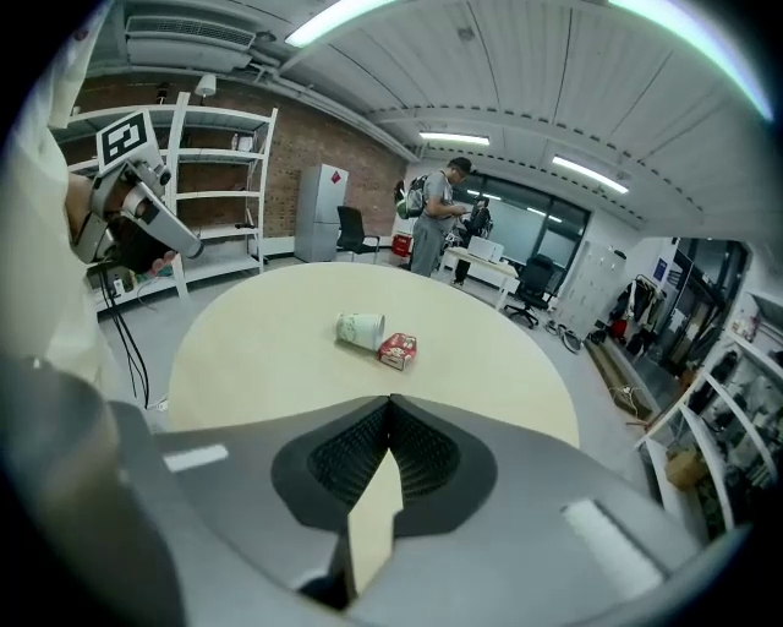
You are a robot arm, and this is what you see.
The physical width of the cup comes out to 6.4 cm.
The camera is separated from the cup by 34.6 cm.
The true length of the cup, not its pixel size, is 9.5 cm.
